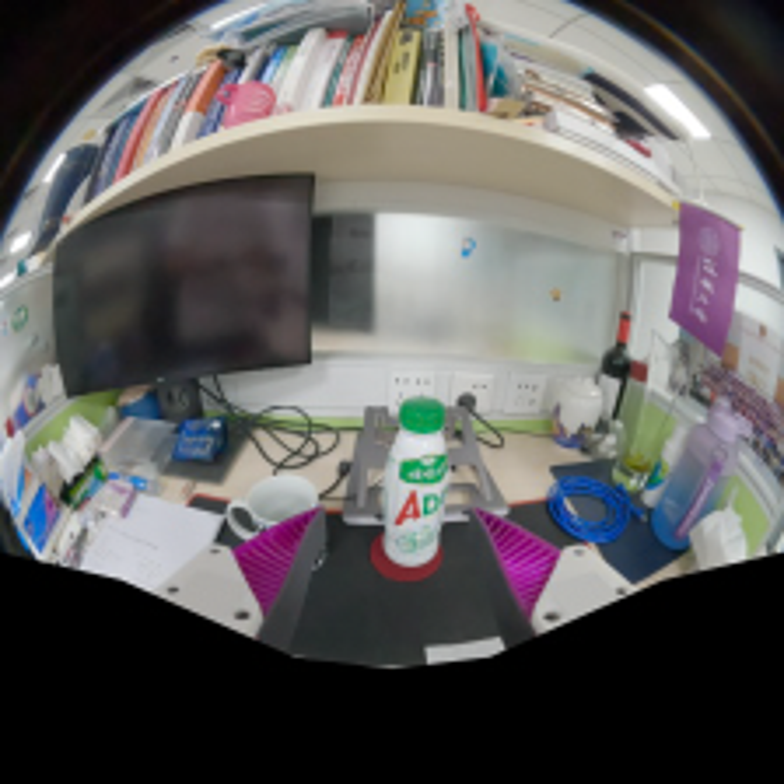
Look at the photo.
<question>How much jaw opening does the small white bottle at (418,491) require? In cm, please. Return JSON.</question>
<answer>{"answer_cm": 5.9}</answer>
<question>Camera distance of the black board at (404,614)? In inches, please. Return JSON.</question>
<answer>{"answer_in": 10.3}</answer>
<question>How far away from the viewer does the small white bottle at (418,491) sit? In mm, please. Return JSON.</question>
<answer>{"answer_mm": 264}</answer>
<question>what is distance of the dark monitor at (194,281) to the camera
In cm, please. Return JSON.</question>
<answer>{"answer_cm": 38.0}</answer>
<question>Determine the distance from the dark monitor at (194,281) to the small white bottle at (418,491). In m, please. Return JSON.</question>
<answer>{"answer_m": 0.440}</answer>
